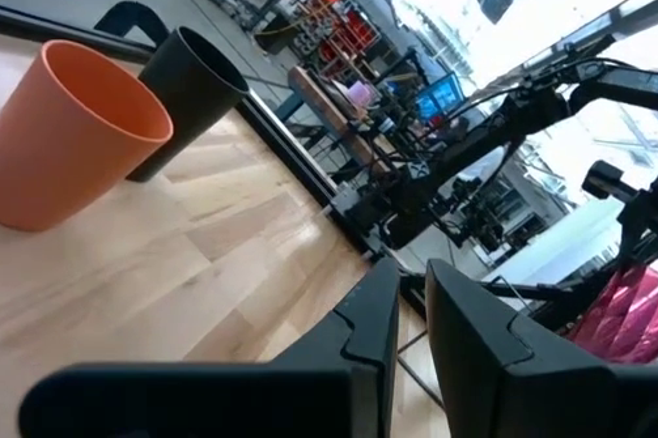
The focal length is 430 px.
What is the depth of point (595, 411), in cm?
3.9
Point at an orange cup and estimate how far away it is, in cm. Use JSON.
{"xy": [81, 124], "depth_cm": 21.9}
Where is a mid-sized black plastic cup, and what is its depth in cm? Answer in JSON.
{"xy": [191, 77], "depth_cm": 33.6}
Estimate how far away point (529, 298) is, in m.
0.761
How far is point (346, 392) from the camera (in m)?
0.035
